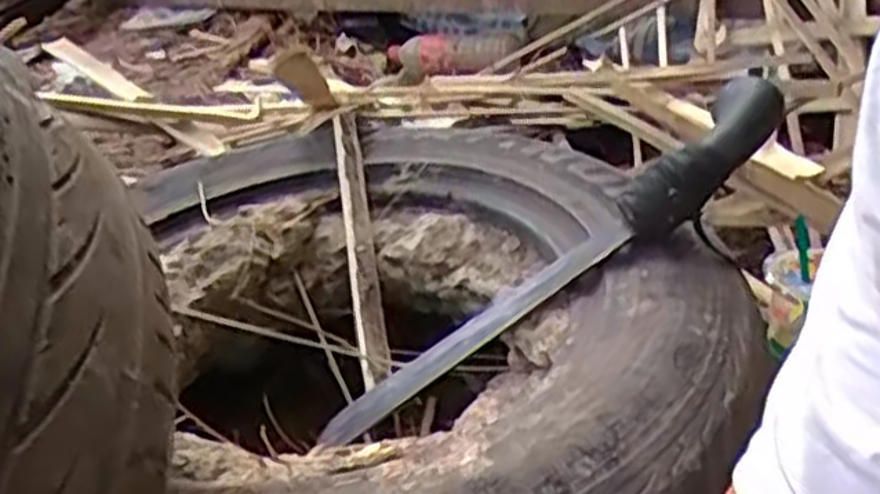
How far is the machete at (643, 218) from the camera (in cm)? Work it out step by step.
Opposite edges: (331, 446), (766, 78)
True span ~ 39.2 cm
Span in the image = sqrt((766 - 331)**2 + (446 - 78)**2) = 570 px
Focal length ~ 940 px
Depth = focal length * true span / span in the image = 940 * 39.2 / 570 = 64.6 cm
